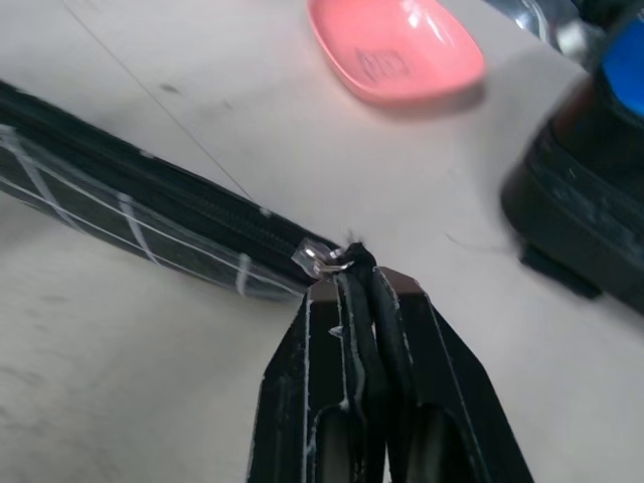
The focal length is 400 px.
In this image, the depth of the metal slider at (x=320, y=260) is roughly 10.0 centimetres.
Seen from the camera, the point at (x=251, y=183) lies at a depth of 28.9 centimetres.
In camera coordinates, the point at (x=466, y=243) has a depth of 29.8 centimetres.
